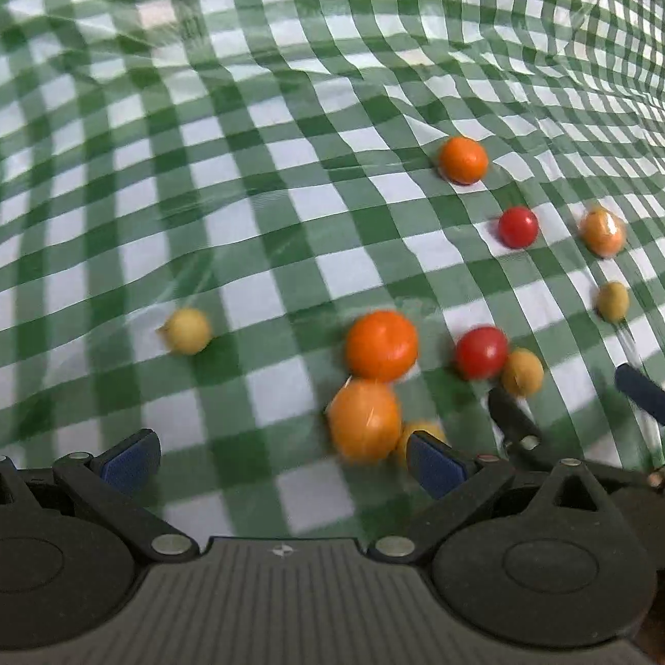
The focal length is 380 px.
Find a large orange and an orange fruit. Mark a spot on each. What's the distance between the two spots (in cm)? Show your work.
Large orange: at (366, 412), depth ≈ 16.3 cm
Orange fruit: at (382, 342), depth ≈ 17.8 cm
Offset in the image plane ≈ 3.2 cm
Depth offset = 17.8 - 16.3 = 1.5 cm
Straight-line distance = √(offset in the image plane² + depth offset²) = √(3.2² + 1.5²) = 3.5 cm
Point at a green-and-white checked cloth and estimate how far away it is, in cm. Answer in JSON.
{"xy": [95, 167], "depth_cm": 26.6}
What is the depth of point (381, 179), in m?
0.248
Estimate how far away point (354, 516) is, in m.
0.167
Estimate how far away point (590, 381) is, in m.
0.186
